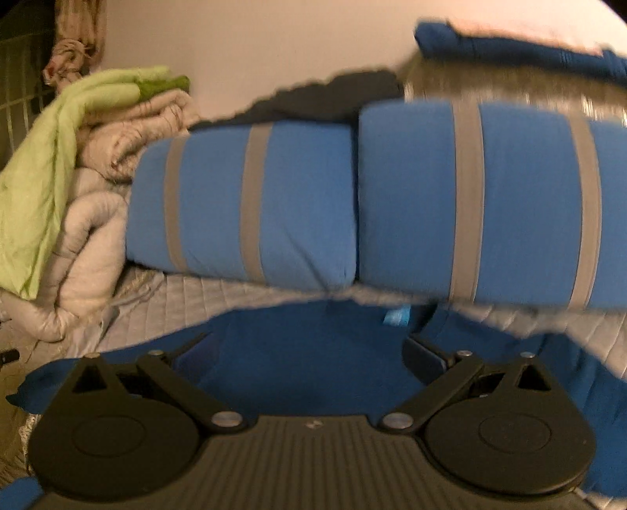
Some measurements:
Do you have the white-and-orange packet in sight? No
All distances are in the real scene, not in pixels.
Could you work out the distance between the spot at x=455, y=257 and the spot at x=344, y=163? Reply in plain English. I'd say 9.4 in.
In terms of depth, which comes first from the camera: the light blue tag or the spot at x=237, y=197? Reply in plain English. The light blue tag, it seems.
